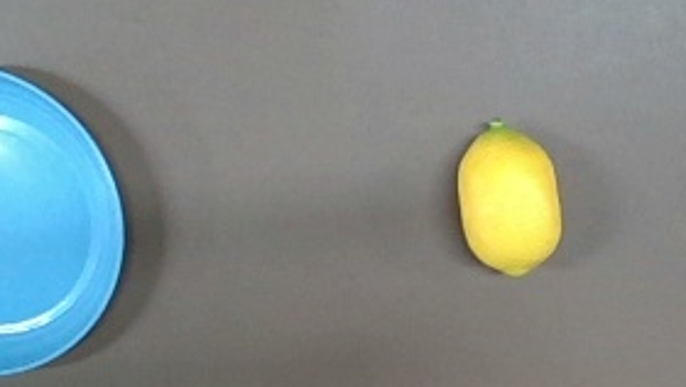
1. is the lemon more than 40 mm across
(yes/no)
yes
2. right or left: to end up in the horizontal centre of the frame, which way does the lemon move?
left
